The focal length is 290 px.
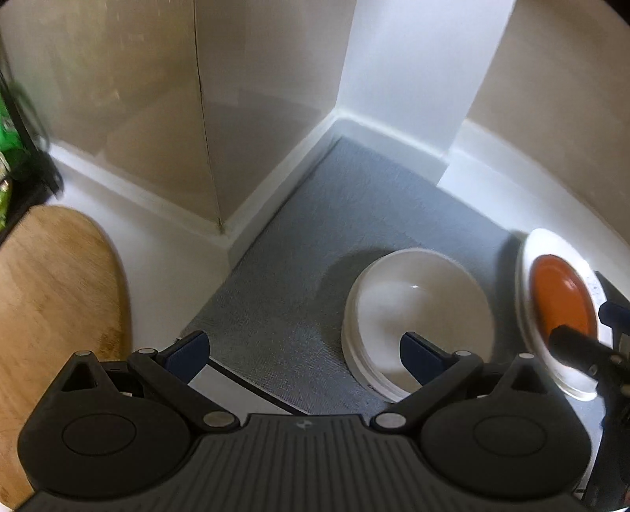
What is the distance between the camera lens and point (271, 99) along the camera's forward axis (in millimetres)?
178

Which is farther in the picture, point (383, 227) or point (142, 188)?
point (383, 227)

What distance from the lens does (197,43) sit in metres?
0.09

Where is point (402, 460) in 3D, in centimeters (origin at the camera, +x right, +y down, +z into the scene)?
(1.9, 3.9, 4.5)

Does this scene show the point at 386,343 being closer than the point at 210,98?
No

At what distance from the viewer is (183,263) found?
0.806 feet

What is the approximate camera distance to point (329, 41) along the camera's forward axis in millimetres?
201

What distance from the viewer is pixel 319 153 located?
0.30 meters

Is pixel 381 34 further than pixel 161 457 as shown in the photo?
Yes

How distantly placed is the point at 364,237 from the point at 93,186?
284 millimetres

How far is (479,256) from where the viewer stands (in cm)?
28.7

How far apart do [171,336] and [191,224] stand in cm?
9.2

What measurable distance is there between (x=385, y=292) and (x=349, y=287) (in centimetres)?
3.3

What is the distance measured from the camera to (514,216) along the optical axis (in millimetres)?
345

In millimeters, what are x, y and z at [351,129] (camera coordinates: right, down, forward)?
(53, -160, 323)

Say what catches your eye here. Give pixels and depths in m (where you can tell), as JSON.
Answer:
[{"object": "wooden cutting board", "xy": [51, 299]}, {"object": "grey mat", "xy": [315, 244], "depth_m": 0.262}, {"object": "orange plate", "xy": [561, 303]}]

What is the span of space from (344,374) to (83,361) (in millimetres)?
183

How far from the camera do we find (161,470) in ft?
0.13
